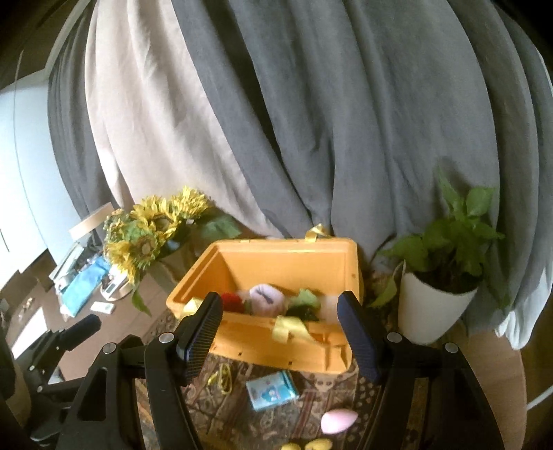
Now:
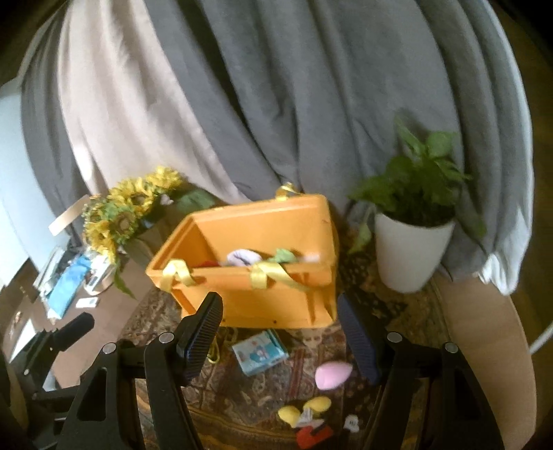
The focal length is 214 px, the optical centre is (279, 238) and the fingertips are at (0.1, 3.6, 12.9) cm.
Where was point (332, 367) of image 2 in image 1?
[338, 413]
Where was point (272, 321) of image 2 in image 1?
[287, 362]
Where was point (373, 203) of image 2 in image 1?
[404, 261]
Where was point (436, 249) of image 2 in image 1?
[457, 310]
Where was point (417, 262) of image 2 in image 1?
[436, 321]
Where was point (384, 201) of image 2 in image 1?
[415, 263]
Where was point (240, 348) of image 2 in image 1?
[253, 385]
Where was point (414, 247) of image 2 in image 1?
[436, 307]
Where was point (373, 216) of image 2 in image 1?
[402, 273]
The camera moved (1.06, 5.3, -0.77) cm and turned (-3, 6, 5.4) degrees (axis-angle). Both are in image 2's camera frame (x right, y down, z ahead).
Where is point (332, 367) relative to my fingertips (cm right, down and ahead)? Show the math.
Match in image 1: (338, 413)
Lens distortion: too large to triangulate
Estimated depth ≈ 23.5 cm
Right of the camera ≈ 6.8 cm
Down from the camera ≈ 16.8 cm
Offset = (right, down, depth) - fingertips = (6.8, 16.8, 23.5) - (0.1, 3.6, 12.9) = (6.7, 13.2, 10.6) cm
If I closed now, would that point be between the fingertips? no
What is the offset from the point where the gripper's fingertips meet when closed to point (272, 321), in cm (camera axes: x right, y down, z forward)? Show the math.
Match in image 1: (287, 362)
Lens distortion: too large to triangulate
Estimated depth ≈ 33.3 cm
Right of the camera ≈ -1.3 cm
Down from the camera ≈ 13.8 cm
Offset = (right, down, depth) - fingertips = (-1.3, 13.8, 33.3) - (0.1, 3.6, 12.9) = (-1.4, 10.2, 20.4) cm
If I closed now, would that point be between the fingertips? no
